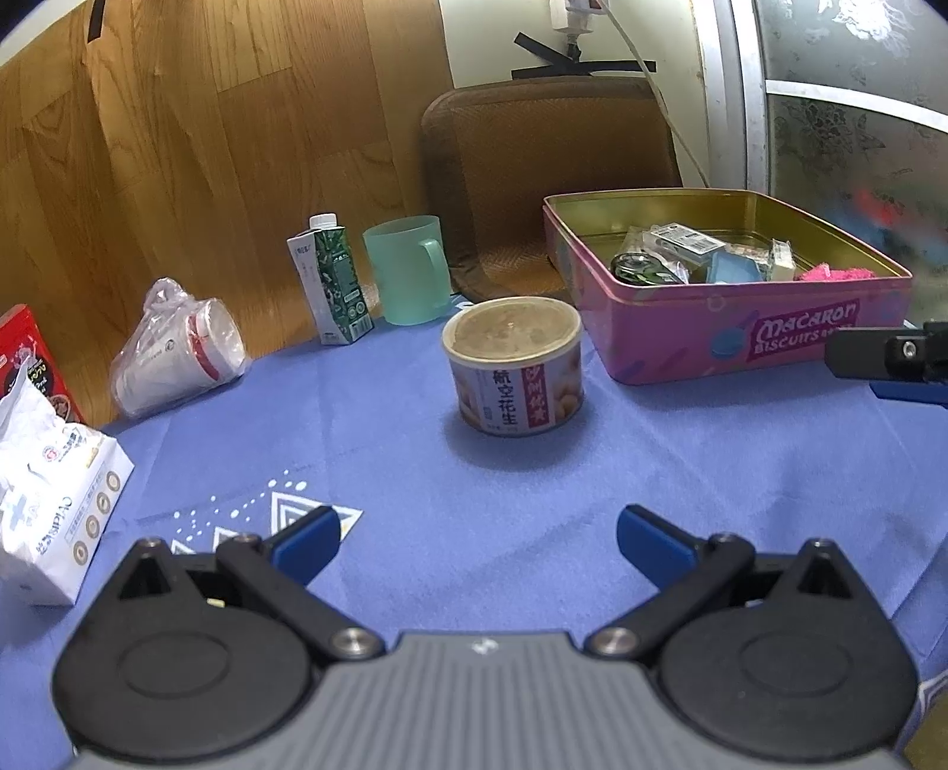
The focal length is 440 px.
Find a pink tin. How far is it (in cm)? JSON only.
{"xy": [729, 331], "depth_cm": 24.9}
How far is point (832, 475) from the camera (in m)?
0.182
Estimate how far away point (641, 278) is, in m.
0.339
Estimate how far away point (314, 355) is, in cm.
41.2
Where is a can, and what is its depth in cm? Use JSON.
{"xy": [514, 364], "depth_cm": 22.8}
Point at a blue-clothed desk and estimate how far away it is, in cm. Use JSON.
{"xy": [682, 462], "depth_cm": 21.4}
